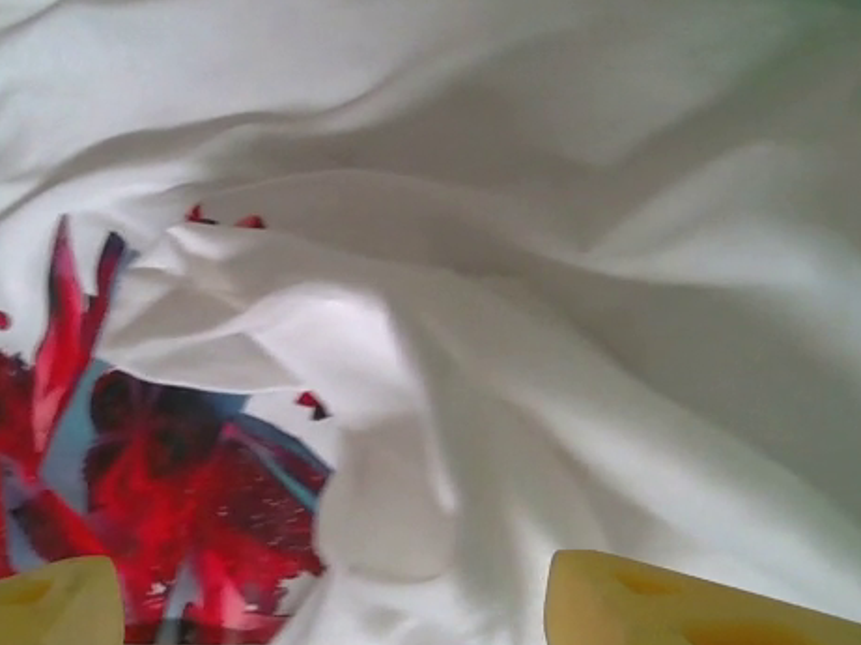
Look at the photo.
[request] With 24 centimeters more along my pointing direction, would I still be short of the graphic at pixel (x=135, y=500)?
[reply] no
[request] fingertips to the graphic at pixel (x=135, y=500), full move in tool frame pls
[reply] left: 6.4 centimeters; down: 9.1 centimeters; forward: 12.7 centimeters
